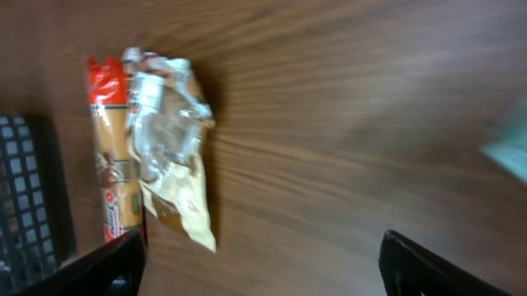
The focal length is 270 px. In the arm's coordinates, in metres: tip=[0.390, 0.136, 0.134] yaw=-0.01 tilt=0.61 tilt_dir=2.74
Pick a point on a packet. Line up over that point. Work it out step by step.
Packet: at (169, 116)
Going straight down, the gripper lands at: (359, 159)
Gap right in the image ≈ -0.196 m
Gap up in the image ≈ 0.026 m
Image right, in the arm's axes = (cos(yaw), sin(yaw)) = (cos(-0.01), sin(-0.01)) = (1.000, -0.010)
Image up, in the arm's axes = (-sin(yaw), cos(yaw)) = (0.010, 1.000)
Move = gap right × image right + gap up × image up = -0.196 × (1.000, -0.010) + 0.026 × (0.010, 1.000) = (-0.196, 0.028) m
Goal = tip + move = (0.390, 0.136) + (-0.196, 0.028) = (0.194, 0.164) m
Length of the move = √((-0.196)² + 0.028²) = 0.198 m
Lined up already (within 0.02 m)? 0.198 ≥ 0.02, so no
